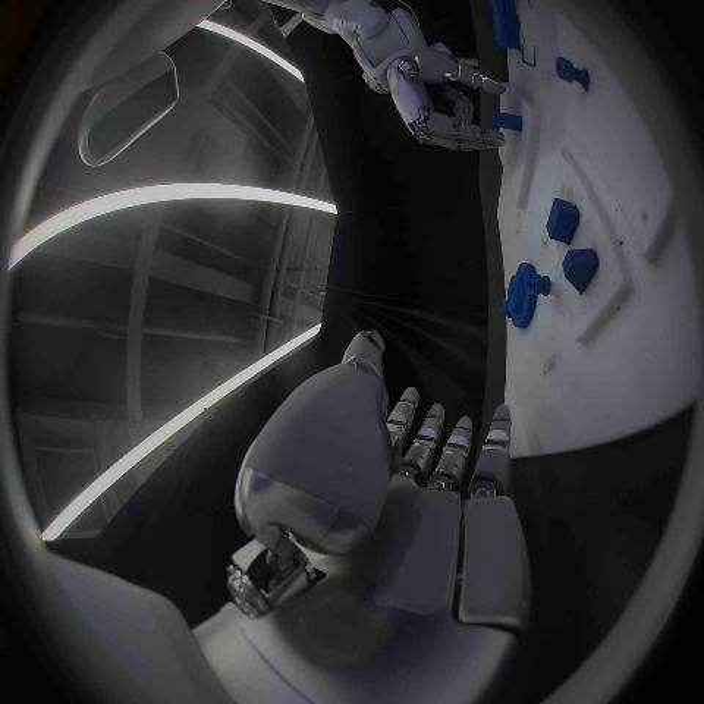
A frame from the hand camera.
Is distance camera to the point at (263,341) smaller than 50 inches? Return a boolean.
False

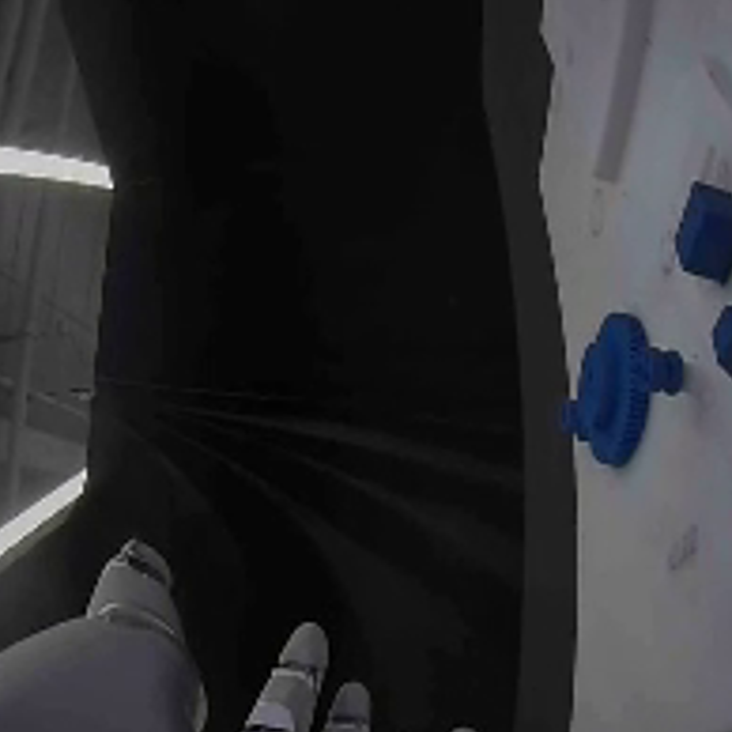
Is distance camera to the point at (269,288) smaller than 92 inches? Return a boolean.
True

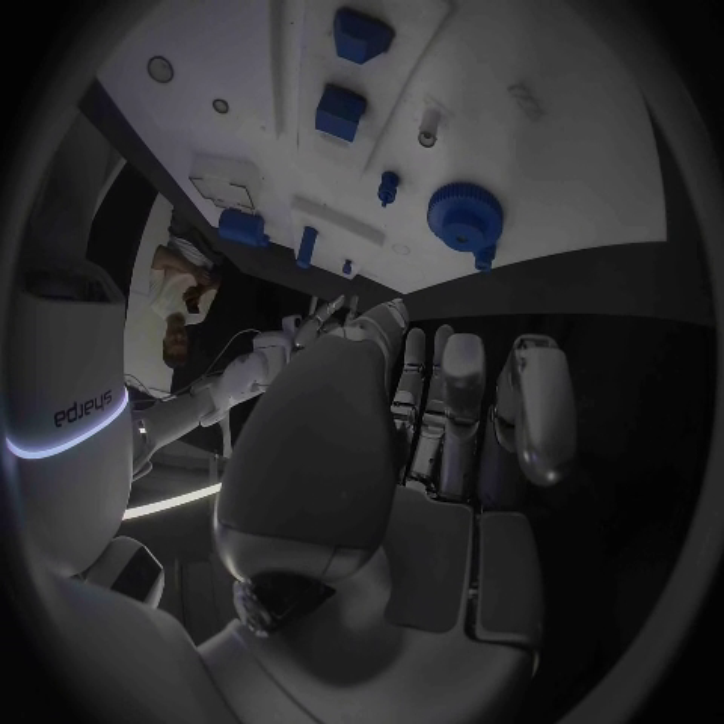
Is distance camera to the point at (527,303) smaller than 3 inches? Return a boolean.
False

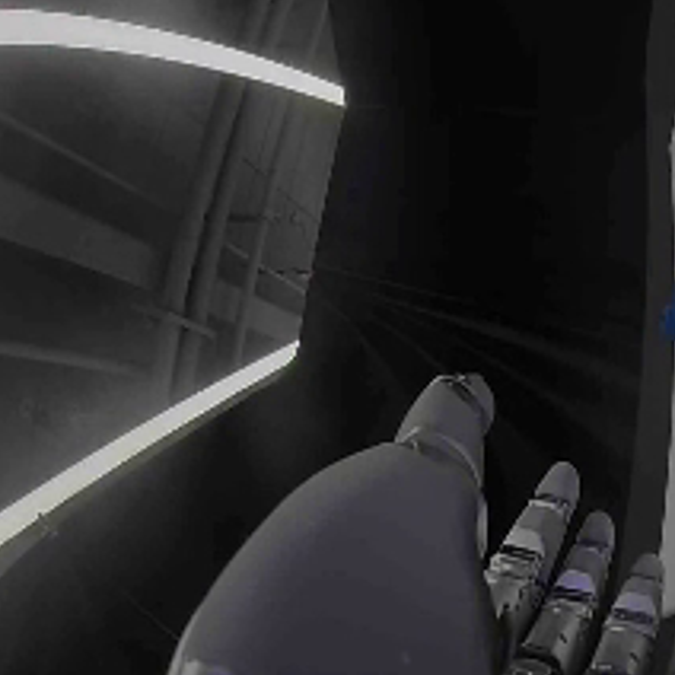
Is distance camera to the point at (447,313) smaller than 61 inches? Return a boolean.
True

